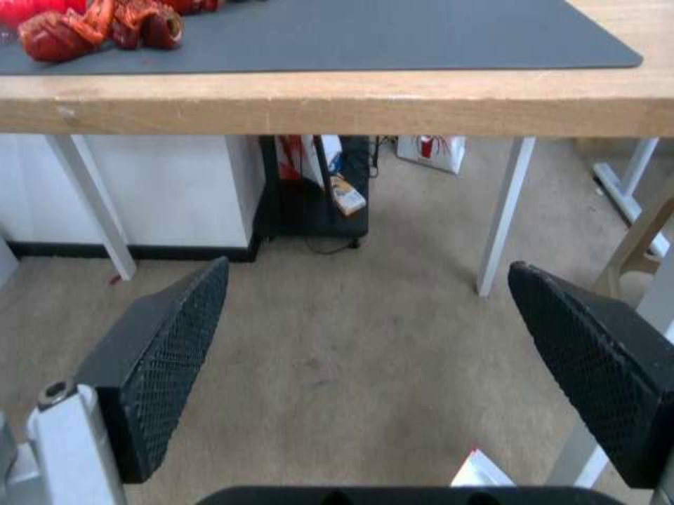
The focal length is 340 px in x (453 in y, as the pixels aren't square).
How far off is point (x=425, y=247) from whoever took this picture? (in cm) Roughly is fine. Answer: 125 centimeters.
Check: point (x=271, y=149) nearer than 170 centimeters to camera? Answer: Yep.
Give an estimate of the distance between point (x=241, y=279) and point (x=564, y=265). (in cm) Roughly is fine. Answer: 112 centimeters.
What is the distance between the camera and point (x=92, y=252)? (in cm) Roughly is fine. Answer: 122 centimeters.
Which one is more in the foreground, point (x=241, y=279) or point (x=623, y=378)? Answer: Point (x=623, y=378).
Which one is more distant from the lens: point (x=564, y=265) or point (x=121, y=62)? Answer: Point (x=564, y=265).
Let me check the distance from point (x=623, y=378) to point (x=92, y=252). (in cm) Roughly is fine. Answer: 150 centimeters.
